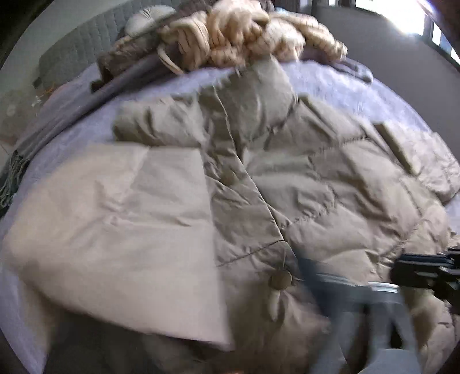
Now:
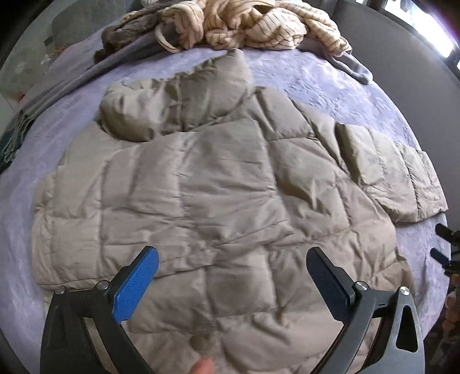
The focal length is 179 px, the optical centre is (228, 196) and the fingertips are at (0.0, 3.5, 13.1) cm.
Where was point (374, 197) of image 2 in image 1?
[424, 185]
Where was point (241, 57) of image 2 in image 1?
[276, 63]
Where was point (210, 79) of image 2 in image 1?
[255, 86]
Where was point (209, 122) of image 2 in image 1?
[264, 134]
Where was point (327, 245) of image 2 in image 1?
[415, 240]
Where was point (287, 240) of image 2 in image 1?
[386, 247]
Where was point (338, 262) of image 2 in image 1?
[427, 251]
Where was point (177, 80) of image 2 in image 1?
[214, 90]
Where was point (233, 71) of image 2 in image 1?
[277, 77]
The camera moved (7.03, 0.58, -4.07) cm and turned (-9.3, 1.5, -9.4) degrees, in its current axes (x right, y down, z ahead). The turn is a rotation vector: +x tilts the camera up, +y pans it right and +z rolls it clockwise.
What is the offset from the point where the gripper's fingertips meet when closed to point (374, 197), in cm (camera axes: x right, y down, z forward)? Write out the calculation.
Match in image 1: (424, 185)
Lens distortion: too large to triangulate
Depth by eye ≈ 16.6 cm
Right of the camera ≈ 18.0 cm
Down from the camera ≈ 0.2 cm
Offset = (right, down, depth) - fingertips = (18.0, 0.2, 16.6) - (0.0, 3.5, 13.1) = (18.0, -3.3, 3.5) cm
Is that point where the fingertips would close? no
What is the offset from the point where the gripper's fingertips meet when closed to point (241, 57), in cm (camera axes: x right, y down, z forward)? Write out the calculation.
Match in image 1: (276, 63)
Lens distortion: too large to triangulate
Depth by eye ≈ 18.7 cm
Right of the camera ≈ 1.7 cm
Down from the camera ≈ -18.7 cm
Offset = (right, down, depth) - fingertips = (1.7, -18.7, 18.7) - (0.0, 3.5, 13.1) = (1.7, -22.2, 5.6) cm
Is that point where the fingertips would close? no
